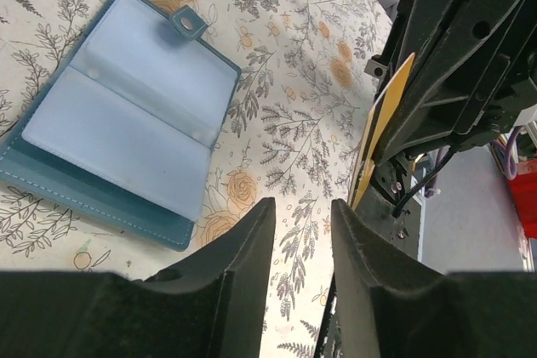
The remaining forward travel before the fingers are even with the light-blue card holder located at (107, 145) is 45 millimeters.
The TCP must translate sideways to align with the light-blue card holder located at (107, 145), by 103 millimeters left.
